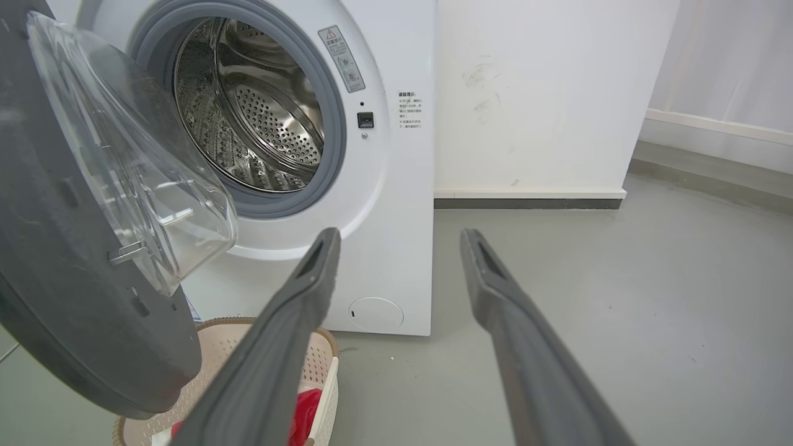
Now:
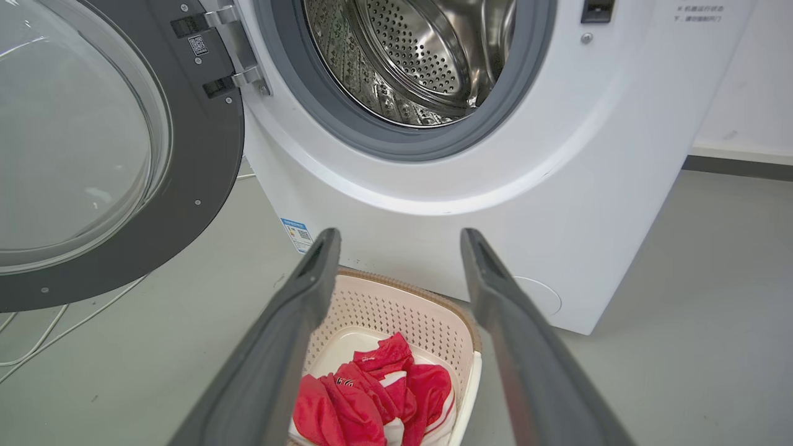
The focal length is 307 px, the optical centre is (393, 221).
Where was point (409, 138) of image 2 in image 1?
[271, 200]
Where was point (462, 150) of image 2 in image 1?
[308, 206]
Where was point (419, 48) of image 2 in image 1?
[284, 130]
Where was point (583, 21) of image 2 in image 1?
[360, 126]
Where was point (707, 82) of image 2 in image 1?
[427, 158]
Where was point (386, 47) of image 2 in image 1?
[257, 129]
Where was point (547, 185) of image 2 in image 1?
[366, 225]
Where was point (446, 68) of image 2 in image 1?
[308, 145]
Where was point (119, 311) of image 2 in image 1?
out of view
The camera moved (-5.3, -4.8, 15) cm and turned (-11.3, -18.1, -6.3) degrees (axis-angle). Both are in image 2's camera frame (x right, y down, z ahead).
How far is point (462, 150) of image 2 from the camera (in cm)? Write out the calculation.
In image 1: (308, 206)
Lens distortion: small
Without the rotation = (308, 206) rotated by (11.3, 18.1, 6.3) degrees = (412, 141)
Shift in x = 412 - 462 = -50 px
Pixels from centre = 412 - 393 = 19 px
Depth = (focal length · move right - pixels from centre · move ahead) / shift = (307 · (-5.3) - 19 · 15) / (-50) = (-1627.1 - 285) / (-50) = -1912.1 / (-50) = 38.2 cm
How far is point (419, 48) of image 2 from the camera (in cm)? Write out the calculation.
In image 1: (284, 130)
Lens distortion: small
Without the rotation = (284, 130) rotated by (11.3, 18.1, 6.3) degrees = (395, 59)
Shift in x = 395 - 419 = -24 px
Pixels from centre = 395 - 393 = 2 px
Depth = (focal length · move right - pixels from centre · move ahead) / shift = (307 · (-5.3) - 2 · 15) / (-24) = (-1627.1 - 30) / (-24) = -1657.1 / (-24) = 69.0 cm
